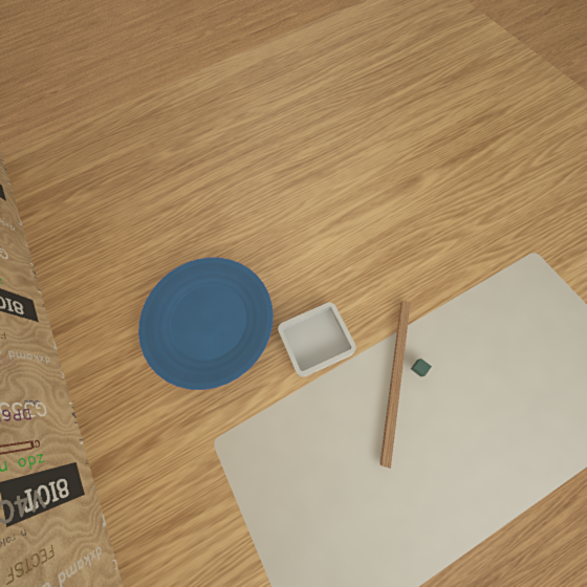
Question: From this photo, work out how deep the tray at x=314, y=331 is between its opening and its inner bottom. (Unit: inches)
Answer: 0.8 inches

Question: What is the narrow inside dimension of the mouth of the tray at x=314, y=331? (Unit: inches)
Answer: 3.3 inches

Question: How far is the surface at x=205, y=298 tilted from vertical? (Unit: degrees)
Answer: 90°

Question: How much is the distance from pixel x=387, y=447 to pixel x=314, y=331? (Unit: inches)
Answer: 8.4 inches

